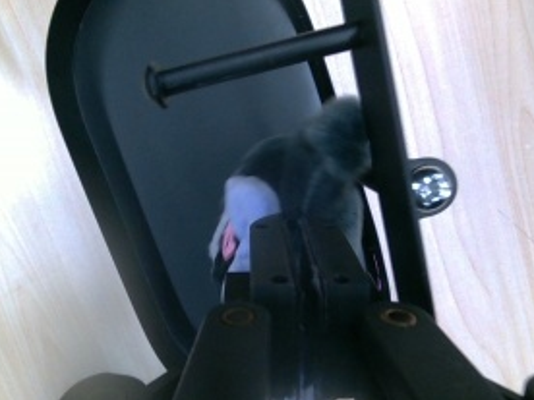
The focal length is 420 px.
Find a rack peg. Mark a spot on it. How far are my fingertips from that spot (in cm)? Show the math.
Where the fingertips would meet: at (288, 248), depth ≈ 11.2 cm
Rack peg: at (252, 60), depth ≈ 7.7 cm
Forward = object depth − fingertip depth = 7.7 − 11.2 = -3.5 cm
Right of the fingertips ≈ -0.9 cm
Down from the fingertips ≈ -3.6 cm
Straight-line distance = √(forward² + right² + down²) = √((-3.5)² + (-0.9)² + (-3.6)²) = 5.1 cm
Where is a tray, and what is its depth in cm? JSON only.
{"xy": [136, 138], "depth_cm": 26.6}
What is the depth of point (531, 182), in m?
0.259
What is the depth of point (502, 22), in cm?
24.2
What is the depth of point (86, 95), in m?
0.260
